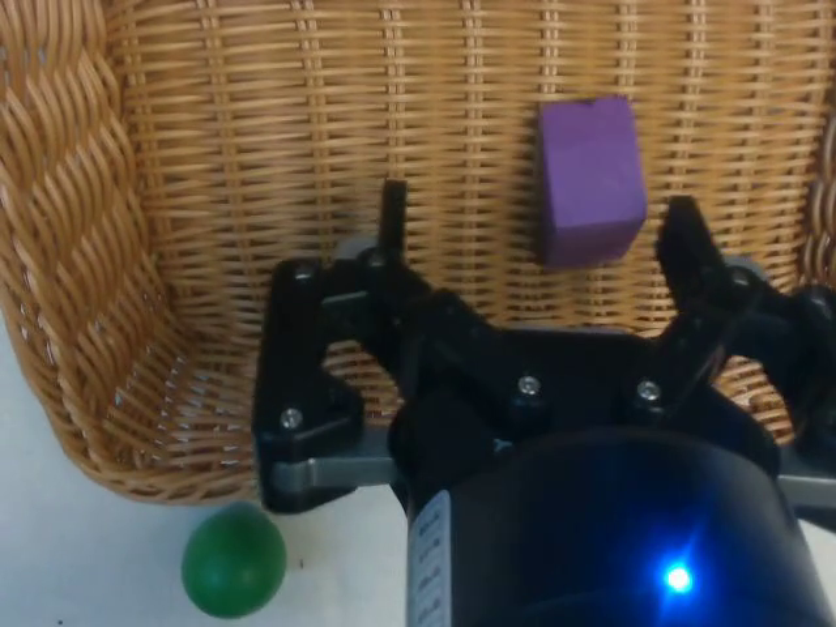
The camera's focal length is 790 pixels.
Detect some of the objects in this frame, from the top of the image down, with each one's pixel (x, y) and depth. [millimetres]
brown wicker basket: [158, 158]; 261 mm
purple block: [594, 208]; 256 mm
green ball: [234, 563]; 316 mm

